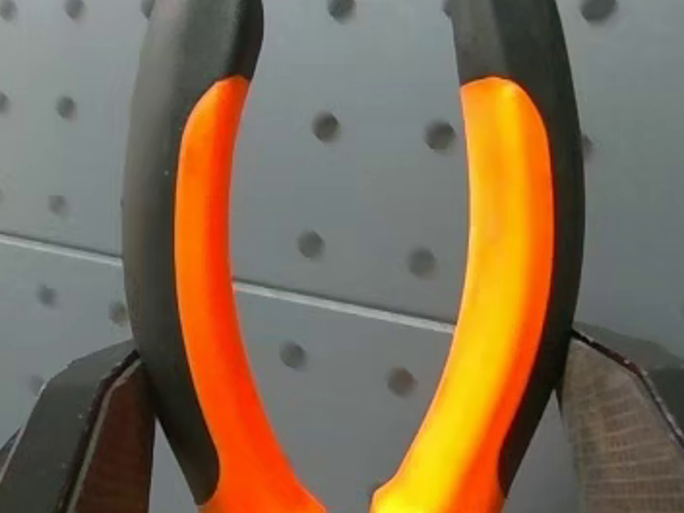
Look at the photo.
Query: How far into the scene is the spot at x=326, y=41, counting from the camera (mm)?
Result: I'd say 169 mm.
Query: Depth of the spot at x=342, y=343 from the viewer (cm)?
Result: The depth is 16.8 cm.
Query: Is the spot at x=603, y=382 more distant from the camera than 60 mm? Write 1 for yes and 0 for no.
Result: 1
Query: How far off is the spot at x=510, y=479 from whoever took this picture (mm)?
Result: Depth: 87 mm.
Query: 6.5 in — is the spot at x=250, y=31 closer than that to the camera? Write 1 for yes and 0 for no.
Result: 1
